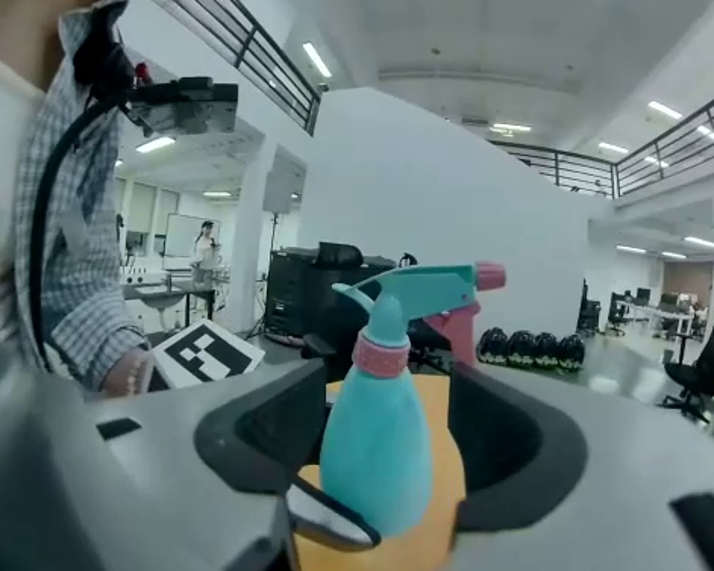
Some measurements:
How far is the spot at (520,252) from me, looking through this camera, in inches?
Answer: 91.0 inches
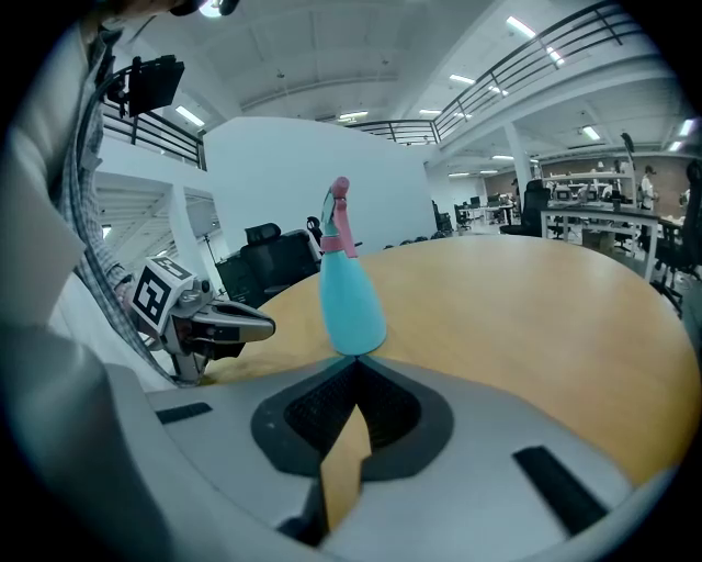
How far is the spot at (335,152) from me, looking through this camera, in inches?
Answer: 95.1 inches
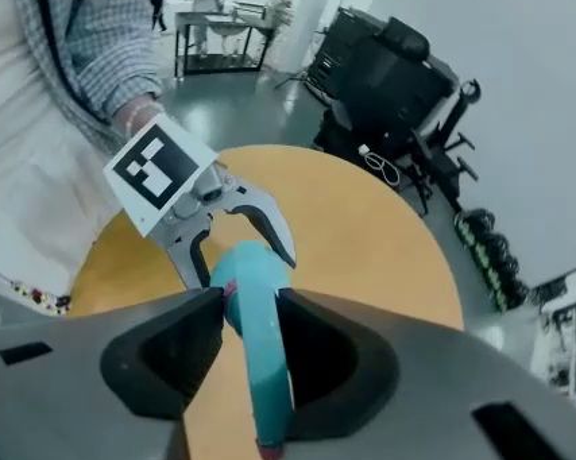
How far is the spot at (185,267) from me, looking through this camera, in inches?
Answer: 6.5 inches
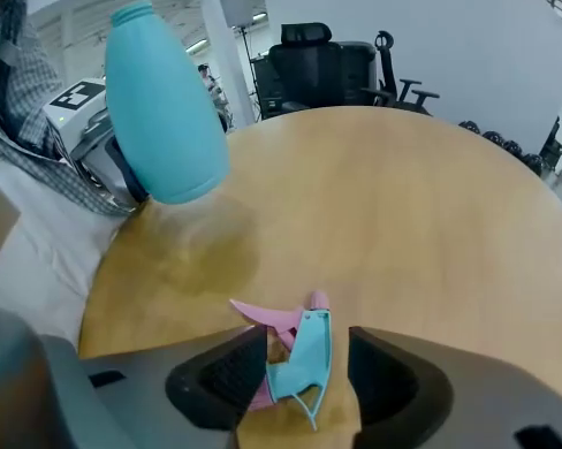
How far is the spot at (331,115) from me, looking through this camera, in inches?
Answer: 16.9 inches
